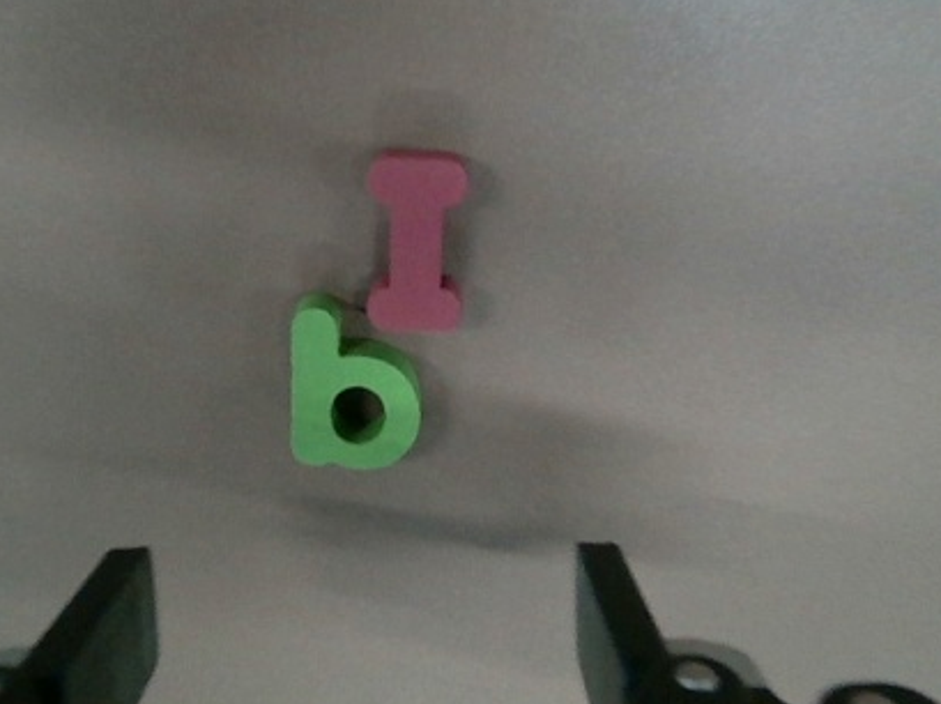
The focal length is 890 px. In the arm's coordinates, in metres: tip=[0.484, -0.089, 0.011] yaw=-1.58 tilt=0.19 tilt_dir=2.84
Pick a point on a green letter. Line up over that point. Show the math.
Green letter: pixel (355, 389)
Spot straight below the gripper: (374, 520)
Offset right in the picture ≈ -0.003 m
Offset up in the picture ≈ 0.029 m
Picture right, in the arm's axes = (cos(yaw), sin(yaw)) = (cos(-1.58), sin(-1.58)) = (-0.009, -1.000)
Picture up, in the arm's axes = (-sin(yaw), cos(yaw)) = (1.000, -0.009)
Move = offset right × picture right + offset up × picture up = -0.003 × (-0.009, -1.000) + 0.029 × (1.000, -0.009) = (0.029, 0.003) m
Goal = tip + move = (0.484, -0.089) + (0.029, 0.003) = (0.513, -0.086) m
Distance to move = √(0.029² + 0.003²) = 0.029 m
Lined up before the move (within 0.02 m)? 0.029 ≥ 0.02, so no
